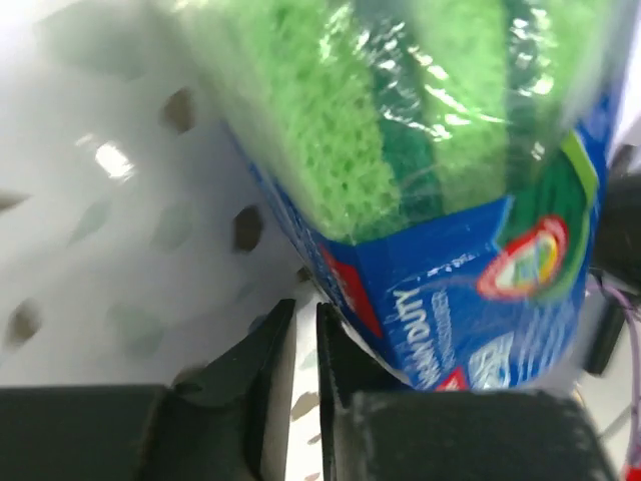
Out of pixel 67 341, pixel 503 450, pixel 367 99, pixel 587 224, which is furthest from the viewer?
pixel 67 341

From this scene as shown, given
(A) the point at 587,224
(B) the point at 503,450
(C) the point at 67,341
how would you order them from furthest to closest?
1. (C) the point at 67,341
2. (A) the point at 587,224
3. (B) the point at 503,450

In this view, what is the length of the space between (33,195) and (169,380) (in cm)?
6.9

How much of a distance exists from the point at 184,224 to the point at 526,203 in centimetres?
8.8

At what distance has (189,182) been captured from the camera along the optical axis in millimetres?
109

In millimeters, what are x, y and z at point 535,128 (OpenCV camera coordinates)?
(34, -19, 64)

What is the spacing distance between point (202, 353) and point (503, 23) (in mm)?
122

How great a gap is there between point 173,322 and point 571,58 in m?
0.117

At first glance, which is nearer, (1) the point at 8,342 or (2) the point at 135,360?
(1) the point at 8,342

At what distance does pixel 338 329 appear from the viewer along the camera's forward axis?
0.111 metres

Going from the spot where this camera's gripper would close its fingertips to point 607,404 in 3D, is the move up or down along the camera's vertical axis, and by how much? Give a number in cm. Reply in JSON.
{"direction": "down", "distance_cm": 23.4}

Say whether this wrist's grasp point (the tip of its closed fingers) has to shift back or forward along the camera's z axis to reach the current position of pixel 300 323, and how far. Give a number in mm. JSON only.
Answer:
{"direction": "back", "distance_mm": 19}

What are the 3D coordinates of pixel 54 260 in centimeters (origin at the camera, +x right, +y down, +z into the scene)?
(-6.5, 0.4, 9.2)

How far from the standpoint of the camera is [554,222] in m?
0.075

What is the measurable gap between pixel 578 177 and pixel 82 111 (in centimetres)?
10.4

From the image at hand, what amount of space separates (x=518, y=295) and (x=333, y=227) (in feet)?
0.153

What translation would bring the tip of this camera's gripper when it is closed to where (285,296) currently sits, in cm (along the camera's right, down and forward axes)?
(-0.8, -0.4, 0.1)

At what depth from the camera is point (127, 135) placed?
94mm

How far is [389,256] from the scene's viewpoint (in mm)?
64

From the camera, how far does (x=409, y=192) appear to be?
6.1 cm

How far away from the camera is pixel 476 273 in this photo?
73 millimetres

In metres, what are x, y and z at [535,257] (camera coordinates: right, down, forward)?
(0.042, 0.003, 0.078)

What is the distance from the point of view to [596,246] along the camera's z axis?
110 millimetres

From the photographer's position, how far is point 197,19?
0.097 metres

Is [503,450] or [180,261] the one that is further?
[180,261]

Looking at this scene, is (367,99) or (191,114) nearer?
(367,99)

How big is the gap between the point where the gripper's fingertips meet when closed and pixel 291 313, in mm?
19
